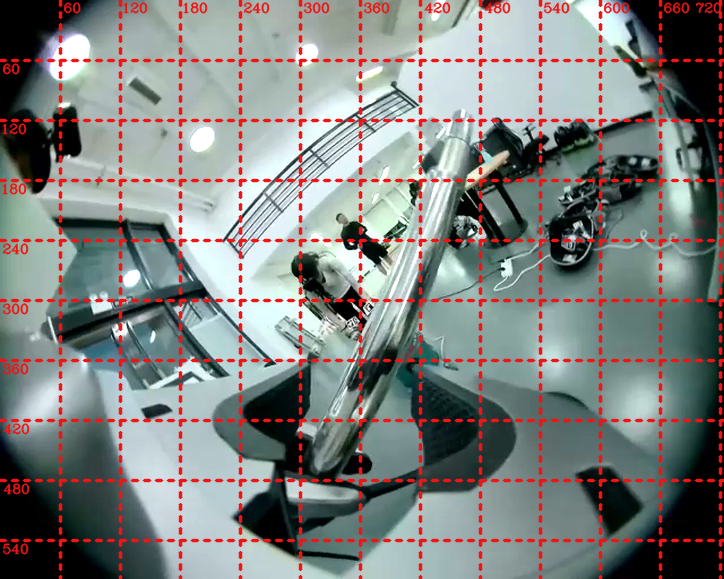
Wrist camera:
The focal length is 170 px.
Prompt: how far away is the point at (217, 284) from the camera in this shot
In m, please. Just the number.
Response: 2.70

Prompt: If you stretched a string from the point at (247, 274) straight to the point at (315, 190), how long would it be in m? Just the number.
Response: 2.58

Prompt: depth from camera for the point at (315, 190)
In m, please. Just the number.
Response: 3.55

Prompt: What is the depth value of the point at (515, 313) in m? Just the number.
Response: 0.87

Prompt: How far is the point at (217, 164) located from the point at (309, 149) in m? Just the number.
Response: 2.33

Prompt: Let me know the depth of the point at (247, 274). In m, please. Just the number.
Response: 3.78

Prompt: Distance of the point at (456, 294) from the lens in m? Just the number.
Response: 1.57

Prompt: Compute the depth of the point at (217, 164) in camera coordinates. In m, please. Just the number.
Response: 2.96

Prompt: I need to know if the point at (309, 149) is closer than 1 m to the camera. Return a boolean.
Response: false

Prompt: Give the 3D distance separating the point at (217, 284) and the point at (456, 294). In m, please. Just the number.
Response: 3.80

